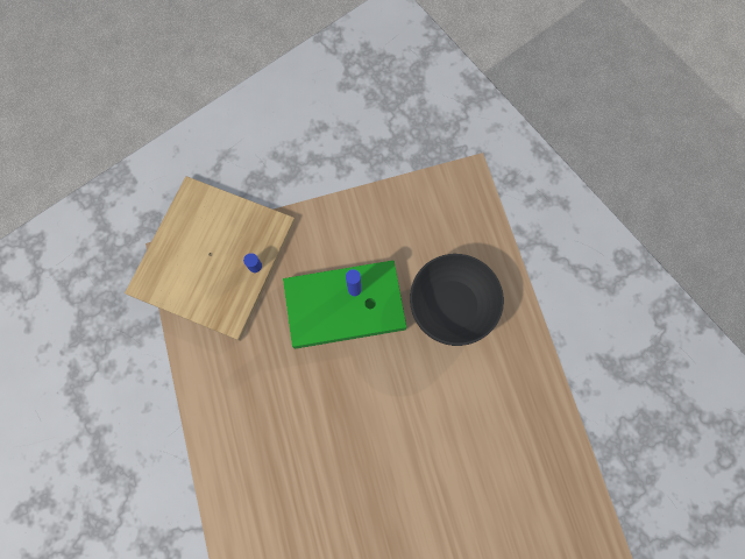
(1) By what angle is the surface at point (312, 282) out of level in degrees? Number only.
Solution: 0
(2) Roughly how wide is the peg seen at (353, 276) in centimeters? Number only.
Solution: 1.5
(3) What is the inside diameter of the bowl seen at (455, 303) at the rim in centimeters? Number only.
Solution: 9.3
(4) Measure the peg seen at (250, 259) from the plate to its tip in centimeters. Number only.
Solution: 2.4
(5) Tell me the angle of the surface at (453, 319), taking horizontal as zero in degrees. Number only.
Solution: 0
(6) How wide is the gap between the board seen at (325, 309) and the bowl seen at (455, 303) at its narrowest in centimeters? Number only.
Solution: 0.9
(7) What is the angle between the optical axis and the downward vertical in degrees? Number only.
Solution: 15
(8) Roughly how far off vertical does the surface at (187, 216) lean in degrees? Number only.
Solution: 90
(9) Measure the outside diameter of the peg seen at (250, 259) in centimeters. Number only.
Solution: 1.5
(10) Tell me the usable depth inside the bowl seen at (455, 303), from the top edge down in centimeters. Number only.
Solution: 3.2
